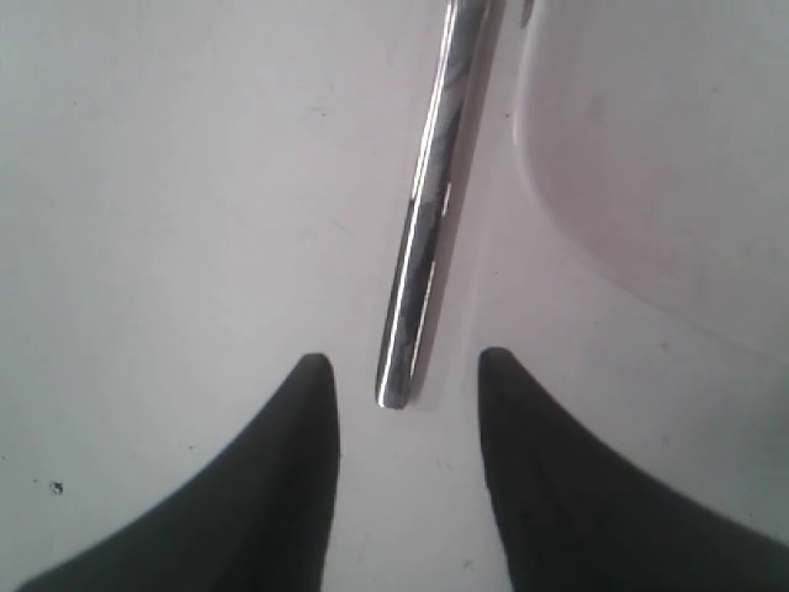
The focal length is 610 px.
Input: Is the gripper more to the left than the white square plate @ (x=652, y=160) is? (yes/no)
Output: yes
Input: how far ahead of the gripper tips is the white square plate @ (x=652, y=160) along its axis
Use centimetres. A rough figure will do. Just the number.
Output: 4
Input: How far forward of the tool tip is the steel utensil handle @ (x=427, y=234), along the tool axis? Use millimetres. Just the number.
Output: 51
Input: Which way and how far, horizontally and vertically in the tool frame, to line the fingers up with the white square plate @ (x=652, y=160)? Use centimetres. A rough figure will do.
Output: 6 right / 5 up
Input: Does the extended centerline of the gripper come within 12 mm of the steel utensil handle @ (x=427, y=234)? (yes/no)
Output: no
